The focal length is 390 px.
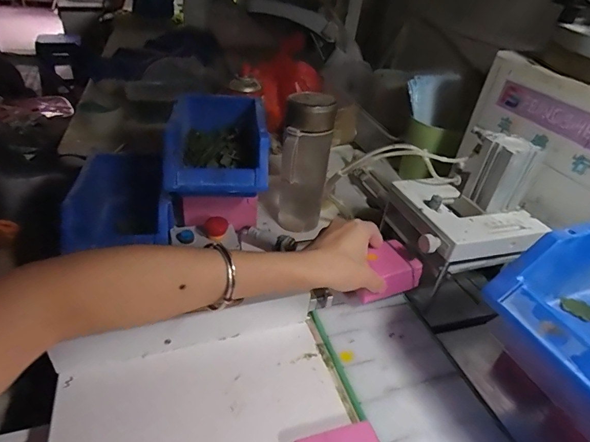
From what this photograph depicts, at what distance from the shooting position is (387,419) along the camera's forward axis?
0.350 metres

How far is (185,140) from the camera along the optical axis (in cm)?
49.6

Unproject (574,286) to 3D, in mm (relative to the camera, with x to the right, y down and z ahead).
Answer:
(237, 56, 344)

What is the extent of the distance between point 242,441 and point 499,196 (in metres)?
0.366

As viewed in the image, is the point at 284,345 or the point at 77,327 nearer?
the point at 77,327

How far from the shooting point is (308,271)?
13.50 inches

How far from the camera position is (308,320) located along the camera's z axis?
0.435m

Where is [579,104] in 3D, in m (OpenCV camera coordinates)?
(0.293, -0.121, 0.419)

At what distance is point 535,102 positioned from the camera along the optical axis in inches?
18.40

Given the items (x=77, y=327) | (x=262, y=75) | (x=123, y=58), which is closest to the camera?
(x=77, y=327)

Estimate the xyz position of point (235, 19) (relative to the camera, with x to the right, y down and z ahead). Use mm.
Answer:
(-155, -517, 984)

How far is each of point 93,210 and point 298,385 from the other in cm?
33.7

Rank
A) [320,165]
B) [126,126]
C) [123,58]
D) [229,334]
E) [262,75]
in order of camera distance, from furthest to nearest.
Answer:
[123,58] → [126,126] → [262,75] → [320,165] → [229,334]

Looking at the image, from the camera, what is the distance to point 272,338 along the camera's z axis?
41.4cm

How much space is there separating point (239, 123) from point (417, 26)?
84.4 cm

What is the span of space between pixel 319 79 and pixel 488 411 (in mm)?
648

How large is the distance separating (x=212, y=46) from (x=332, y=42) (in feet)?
1.001

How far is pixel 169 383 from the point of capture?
0.364 m

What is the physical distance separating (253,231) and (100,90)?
689mm

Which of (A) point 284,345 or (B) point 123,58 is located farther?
(B) point 123,58

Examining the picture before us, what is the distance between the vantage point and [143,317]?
0.285 meters

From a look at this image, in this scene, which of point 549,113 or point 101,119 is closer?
point 549,113

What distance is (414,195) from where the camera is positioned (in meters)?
0.464
